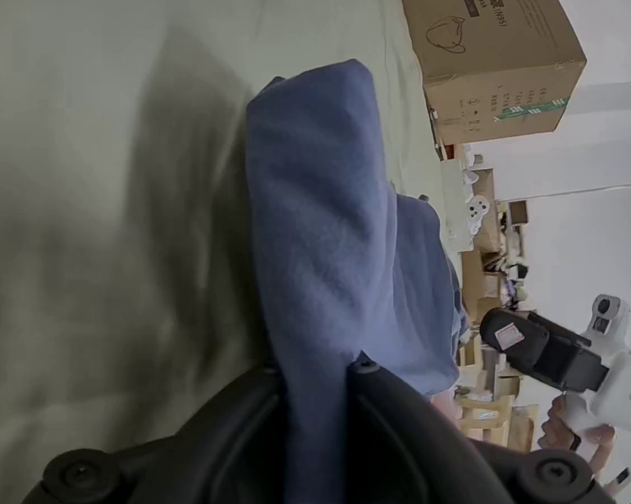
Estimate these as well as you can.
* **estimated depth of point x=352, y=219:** 93 millimeters.
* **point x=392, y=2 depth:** 514 millimeters.
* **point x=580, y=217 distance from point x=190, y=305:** 3422 millimeters.
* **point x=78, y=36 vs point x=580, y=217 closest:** Point x=78, y=36.
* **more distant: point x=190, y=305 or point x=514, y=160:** Point x=514, y=160.
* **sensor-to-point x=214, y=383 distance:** 99 millimeters.
